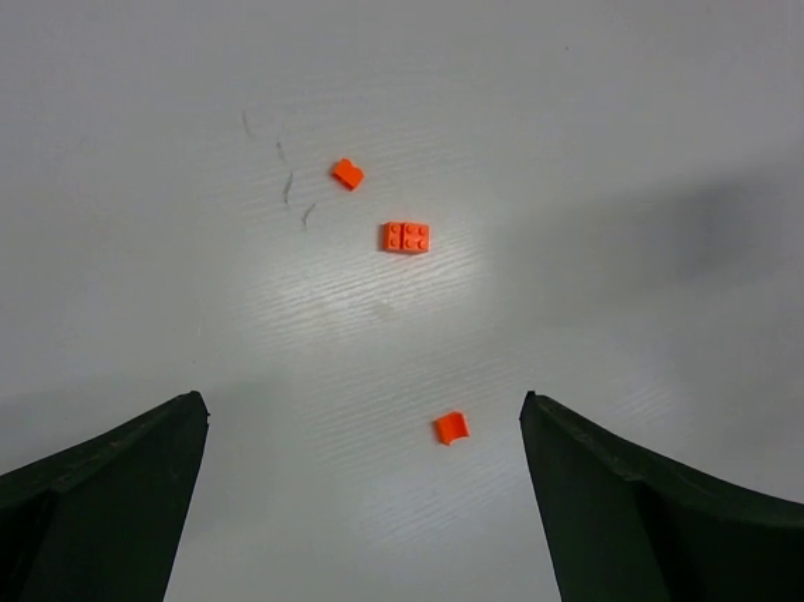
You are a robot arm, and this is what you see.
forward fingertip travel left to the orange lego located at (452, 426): 3.7 inches
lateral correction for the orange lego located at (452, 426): right 1.9 inches
